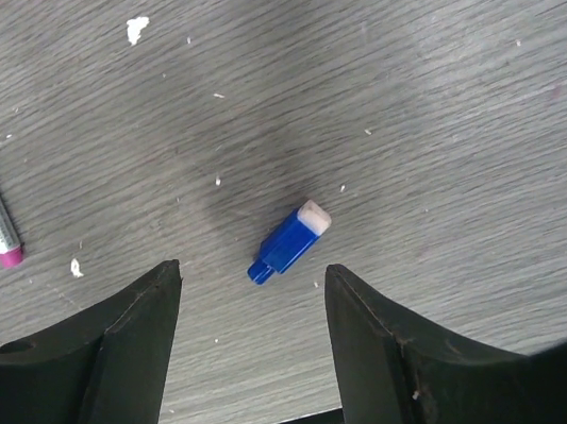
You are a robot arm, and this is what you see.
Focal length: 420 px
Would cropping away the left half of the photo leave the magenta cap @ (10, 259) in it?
No
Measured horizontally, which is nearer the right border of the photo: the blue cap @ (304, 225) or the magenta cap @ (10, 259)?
The blue cap
